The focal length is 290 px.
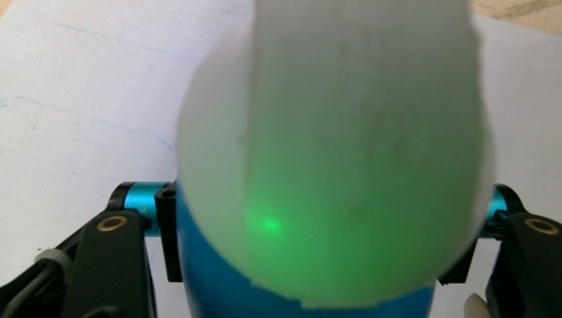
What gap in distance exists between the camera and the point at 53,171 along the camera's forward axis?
0.710ft

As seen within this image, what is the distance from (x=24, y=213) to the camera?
8.22 inches

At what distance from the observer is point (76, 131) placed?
0.22 meters

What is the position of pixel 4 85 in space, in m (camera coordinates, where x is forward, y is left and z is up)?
(0.233, 0.225, 0.060)

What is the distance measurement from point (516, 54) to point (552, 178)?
10.9 centimetres

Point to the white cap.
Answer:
(338, 147)

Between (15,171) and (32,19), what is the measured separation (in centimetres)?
13.5

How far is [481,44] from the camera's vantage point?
0.819 feet

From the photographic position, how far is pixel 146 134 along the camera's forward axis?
22.4 centimetres

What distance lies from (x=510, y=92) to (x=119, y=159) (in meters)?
0.32

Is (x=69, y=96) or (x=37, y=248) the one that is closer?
(x=37, y=248)

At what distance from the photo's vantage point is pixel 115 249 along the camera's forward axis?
0.07 metres

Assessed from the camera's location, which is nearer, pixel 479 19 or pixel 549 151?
pixel 549 151

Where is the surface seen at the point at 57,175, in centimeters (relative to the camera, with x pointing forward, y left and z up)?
(21.6, 16.9, -1.2)

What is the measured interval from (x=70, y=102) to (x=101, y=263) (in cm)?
22.3

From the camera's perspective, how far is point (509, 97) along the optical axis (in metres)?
0.24

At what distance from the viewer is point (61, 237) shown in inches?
8.07

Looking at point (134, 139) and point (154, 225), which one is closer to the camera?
point (154, 225)
